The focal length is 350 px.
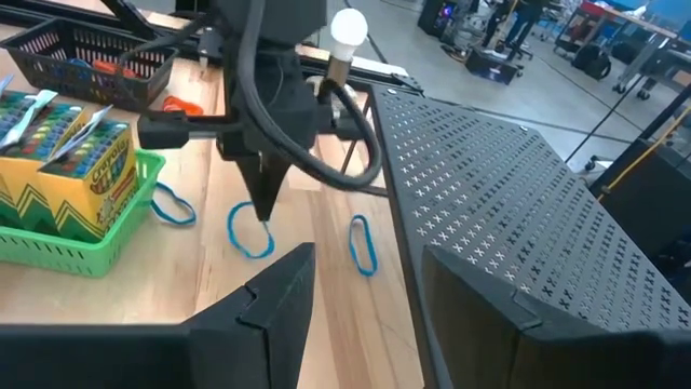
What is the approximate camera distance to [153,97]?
1.507 feet

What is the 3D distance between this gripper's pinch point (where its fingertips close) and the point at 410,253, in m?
0.10

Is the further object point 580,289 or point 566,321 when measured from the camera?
point 580,289

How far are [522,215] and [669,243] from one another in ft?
7.19

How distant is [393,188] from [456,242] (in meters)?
0.06

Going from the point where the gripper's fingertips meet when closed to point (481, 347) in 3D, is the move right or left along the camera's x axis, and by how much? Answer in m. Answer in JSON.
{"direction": "right", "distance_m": 0.018}

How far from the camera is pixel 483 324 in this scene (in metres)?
0.07

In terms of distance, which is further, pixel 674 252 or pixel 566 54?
pixel 566 54

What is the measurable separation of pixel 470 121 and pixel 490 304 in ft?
1.13

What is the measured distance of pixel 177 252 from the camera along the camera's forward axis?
316 millimetres

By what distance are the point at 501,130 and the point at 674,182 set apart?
82.31 inches

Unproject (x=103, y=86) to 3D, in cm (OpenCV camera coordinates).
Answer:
(-28.9, -13.2, 41.8)

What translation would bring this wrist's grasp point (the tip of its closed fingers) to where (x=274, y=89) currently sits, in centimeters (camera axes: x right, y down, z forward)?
(-5.5, -8.9, 11.9)

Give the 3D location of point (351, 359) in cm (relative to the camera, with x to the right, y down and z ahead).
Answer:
(0.7, 13.6, 29.1)

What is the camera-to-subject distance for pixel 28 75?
406 millimetres

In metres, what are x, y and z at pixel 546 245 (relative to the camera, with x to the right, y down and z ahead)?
(0.145, 0.035, 0.247)

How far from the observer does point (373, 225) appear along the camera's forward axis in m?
0.42

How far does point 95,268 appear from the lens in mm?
264

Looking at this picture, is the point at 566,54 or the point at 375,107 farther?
the point at 566,54

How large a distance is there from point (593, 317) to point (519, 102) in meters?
4.01

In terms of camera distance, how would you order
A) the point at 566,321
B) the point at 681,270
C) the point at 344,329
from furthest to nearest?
1. the point at 681,270
2. the point at 344,329
3. the point at 566,321

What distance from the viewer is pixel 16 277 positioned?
0.26 metres

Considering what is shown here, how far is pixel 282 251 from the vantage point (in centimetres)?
35.2

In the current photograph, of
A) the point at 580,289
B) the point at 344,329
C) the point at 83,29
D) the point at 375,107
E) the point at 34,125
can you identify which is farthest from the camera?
the point at 83,29

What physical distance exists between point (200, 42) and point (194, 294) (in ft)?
1.55

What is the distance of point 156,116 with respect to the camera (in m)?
0.25

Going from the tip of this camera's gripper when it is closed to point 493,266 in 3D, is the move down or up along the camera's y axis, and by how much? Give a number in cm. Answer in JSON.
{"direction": "down", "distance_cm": 2.4}
